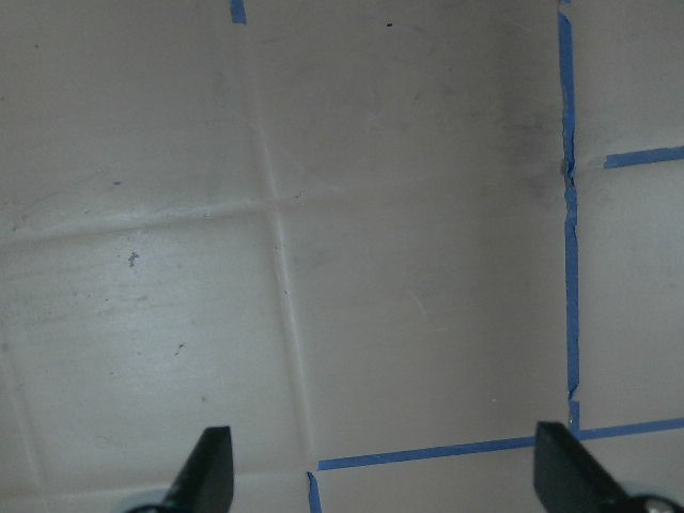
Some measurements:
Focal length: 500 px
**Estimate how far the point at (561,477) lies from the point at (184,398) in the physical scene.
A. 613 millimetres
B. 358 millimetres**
B

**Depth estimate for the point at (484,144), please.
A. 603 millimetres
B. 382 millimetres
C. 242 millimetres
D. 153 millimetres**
B

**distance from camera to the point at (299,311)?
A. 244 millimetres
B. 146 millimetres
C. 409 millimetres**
C

